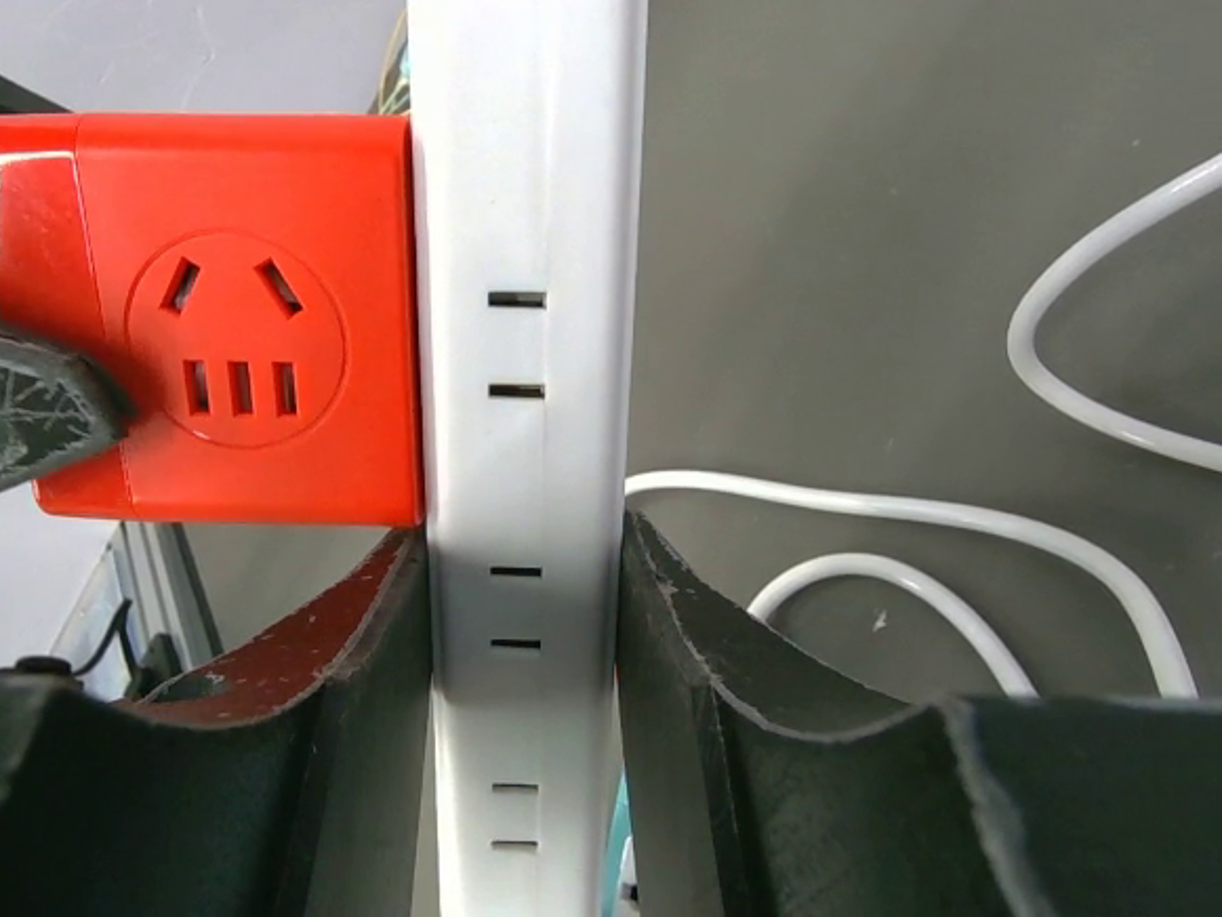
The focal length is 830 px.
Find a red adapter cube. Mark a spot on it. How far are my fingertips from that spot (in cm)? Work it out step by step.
Where the fingertips would meet: at (527, 531), depth ≈ 14.9 cm
Red adapter cube: at (219, 255), depth ≈ 11.0 cm
Forward = object depth - fingertip depth = 11.0 - 14.9 = -3.9 cm
Right of the fingertips ≈ -4.0 cm
Down from the fingertips ≈ -4.2 cm
Total distance = √(forward² + right² + down²) = √((-3.9)² + (-4.0)² + (-4.2)²) = 7.0 cm
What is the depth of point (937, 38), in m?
0.310
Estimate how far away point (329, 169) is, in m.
0.107
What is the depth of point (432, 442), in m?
0.117
